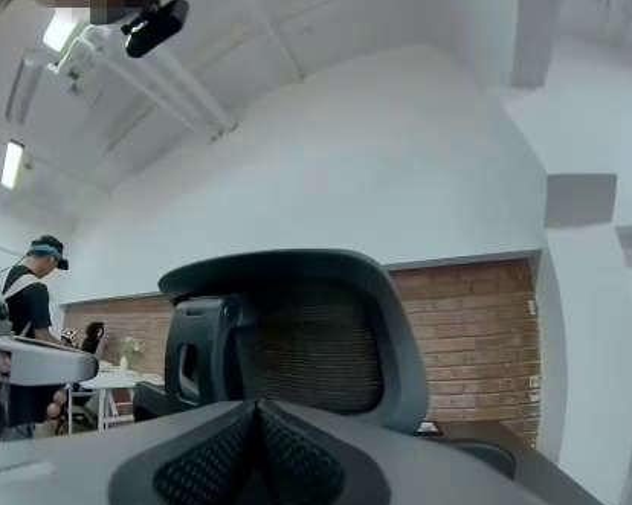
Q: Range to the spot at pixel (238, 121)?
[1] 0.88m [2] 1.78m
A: 2
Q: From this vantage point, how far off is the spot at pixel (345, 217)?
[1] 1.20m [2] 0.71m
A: 1
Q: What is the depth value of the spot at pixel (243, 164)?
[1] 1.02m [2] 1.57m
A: 2
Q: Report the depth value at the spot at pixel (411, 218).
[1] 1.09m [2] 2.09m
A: 1
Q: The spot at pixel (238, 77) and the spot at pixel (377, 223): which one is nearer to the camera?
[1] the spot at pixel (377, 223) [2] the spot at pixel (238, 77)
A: 1
